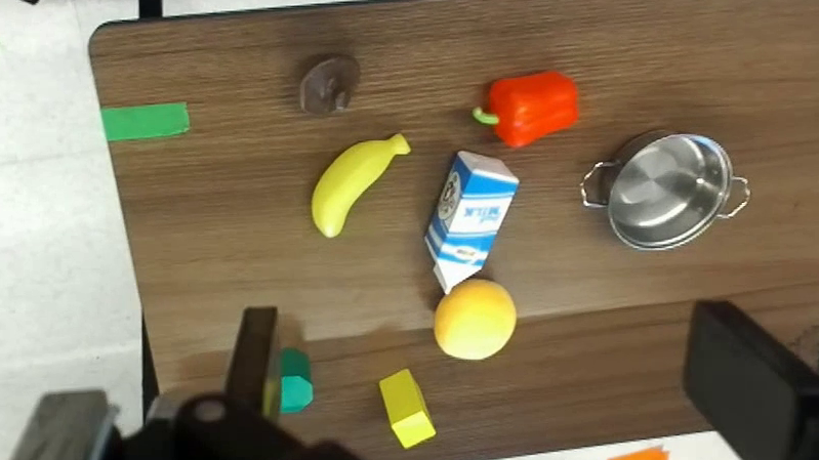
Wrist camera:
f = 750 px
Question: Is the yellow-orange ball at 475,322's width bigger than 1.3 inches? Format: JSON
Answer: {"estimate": true}

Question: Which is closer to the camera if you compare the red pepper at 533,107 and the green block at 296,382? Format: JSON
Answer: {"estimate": "red pepper"}

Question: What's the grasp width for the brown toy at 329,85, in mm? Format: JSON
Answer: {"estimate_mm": 41}

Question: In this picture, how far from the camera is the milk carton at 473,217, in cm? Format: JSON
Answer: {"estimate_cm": 58.7}

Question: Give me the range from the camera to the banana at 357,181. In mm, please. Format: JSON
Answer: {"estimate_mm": 573}

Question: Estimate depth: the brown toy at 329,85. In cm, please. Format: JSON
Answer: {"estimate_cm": 54.2}

